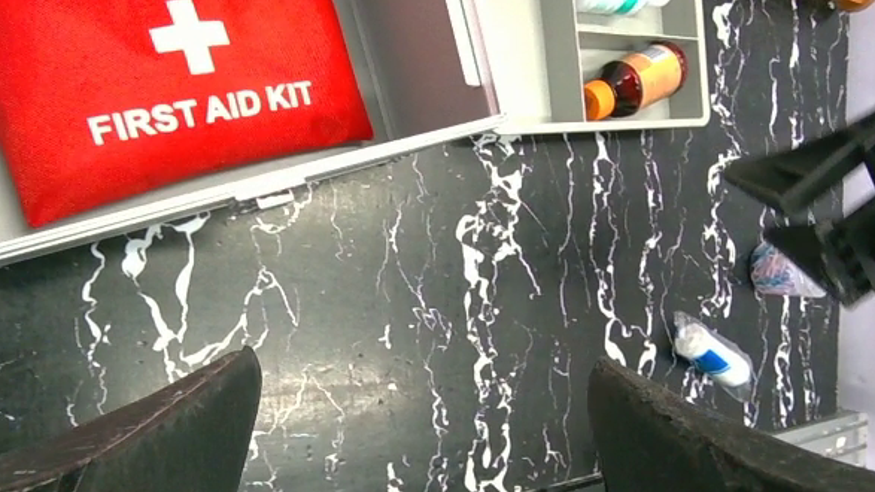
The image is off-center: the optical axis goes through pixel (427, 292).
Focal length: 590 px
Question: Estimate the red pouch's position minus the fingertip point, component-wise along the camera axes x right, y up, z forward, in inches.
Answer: [-5.4, 5.1, 5.0]

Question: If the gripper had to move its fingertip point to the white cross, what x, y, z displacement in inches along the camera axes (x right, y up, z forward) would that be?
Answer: [-4.5, 5.8, 5.5]

